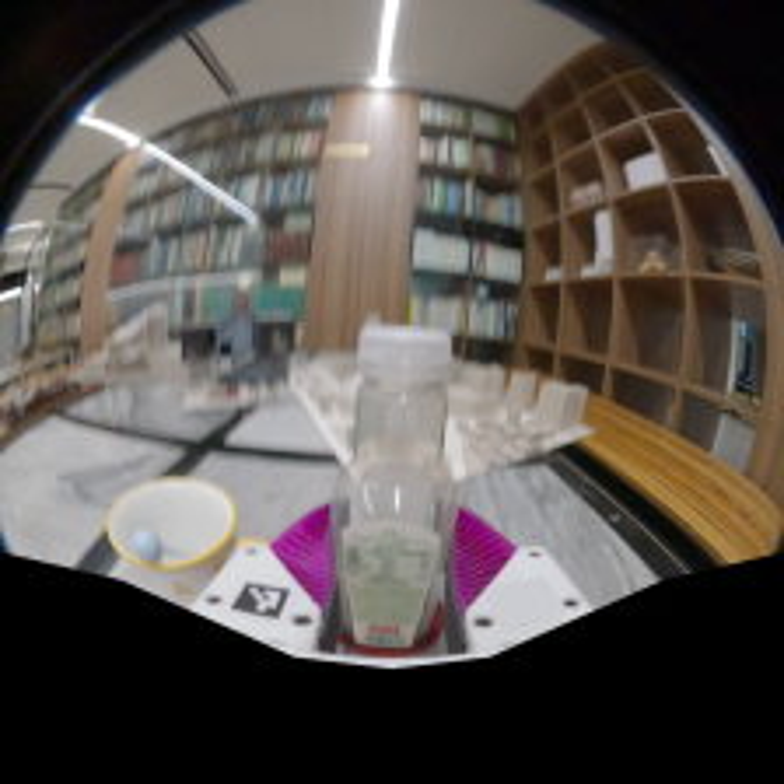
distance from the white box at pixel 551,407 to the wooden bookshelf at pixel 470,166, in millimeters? 2348
